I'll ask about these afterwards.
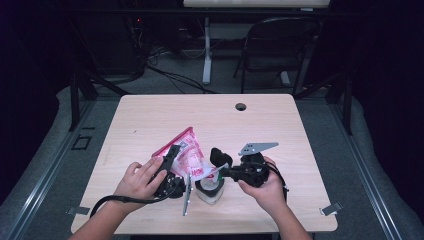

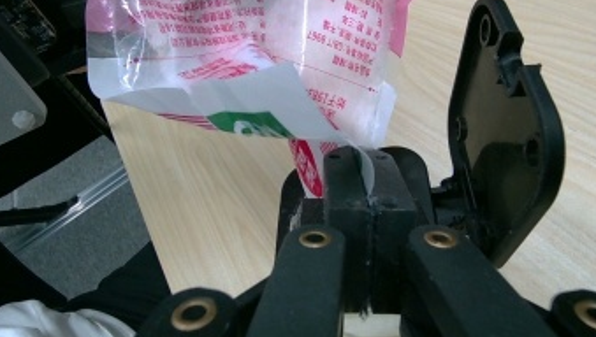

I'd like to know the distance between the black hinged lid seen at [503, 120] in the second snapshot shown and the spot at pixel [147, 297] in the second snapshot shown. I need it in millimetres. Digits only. 379
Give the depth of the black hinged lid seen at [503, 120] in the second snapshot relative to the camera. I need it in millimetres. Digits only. 109
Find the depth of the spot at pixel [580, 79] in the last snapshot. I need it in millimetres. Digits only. 262
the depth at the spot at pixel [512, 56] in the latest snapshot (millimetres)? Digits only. 101
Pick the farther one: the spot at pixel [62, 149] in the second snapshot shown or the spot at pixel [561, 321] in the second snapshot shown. spot at pixel [62, 149] in the second snapshot shown
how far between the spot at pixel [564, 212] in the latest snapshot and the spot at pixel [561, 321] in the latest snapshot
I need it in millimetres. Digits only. 204
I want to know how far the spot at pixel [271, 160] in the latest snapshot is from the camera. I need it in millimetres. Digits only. 326
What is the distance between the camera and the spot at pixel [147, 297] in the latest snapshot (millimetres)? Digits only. 391
